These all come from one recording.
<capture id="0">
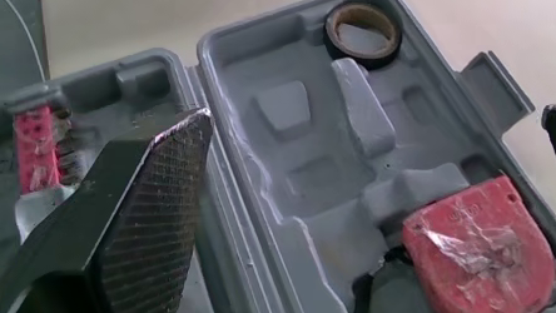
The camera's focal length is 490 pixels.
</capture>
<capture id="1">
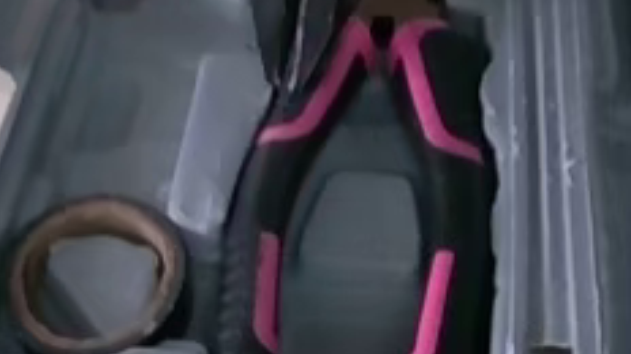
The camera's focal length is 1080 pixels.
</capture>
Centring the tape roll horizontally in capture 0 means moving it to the left.
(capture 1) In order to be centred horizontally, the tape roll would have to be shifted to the right.
